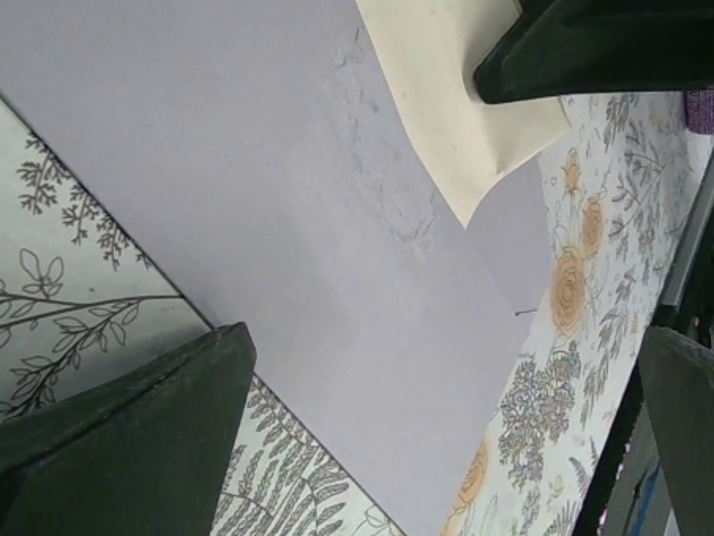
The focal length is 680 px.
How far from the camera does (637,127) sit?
37.6cm

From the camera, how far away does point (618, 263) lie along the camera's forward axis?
0.362 meters

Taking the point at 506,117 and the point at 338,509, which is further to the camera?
the point at 506,117

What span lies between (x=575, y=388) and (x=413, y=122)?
0.179m

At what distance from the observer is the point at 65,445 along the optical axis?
88 millimetres

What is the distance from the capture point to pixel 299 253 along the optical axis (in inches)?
6.80

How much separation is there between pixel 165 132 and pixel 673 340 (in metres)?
0.109

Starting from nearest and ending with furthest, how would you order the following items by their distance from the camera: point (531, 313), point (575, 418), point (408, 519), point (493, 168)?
point (408, 519) < point (493, 168) < point (531, 313) < point (575, 418)

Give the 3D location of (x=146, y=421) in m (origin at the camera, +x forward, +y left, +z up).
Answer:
(0.106, 0.031, -0.023)

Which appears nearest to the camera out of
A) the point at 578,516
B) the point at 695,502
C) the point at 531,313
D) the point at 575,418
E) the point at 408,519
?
the point at 695,502

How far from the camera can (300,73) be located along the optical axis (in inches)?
6.65

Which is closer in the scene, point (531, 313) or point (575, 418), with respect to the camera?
point (531, 313)

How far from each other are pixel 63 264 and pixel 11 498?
6.0cm

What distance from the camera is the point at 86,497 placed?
3.54 inches

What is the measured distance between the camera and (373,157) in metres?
0.192

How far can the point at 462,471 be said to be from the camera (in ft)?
0.793

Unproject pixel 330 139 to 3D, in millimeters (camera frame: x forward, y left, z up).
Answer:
(179, 6, 33)

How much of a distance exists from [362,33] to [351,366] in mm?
91

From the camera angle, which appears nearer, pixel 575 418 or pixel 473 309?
pixel 473 309

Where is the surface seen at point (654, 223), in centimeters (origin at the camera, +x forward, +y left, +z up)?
(41.4, -19.1, 2.8)

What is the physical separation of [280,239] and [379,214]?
1.54 inches

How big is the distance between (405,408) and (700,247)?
0.385m

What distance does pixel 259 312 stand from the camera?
0.164 m
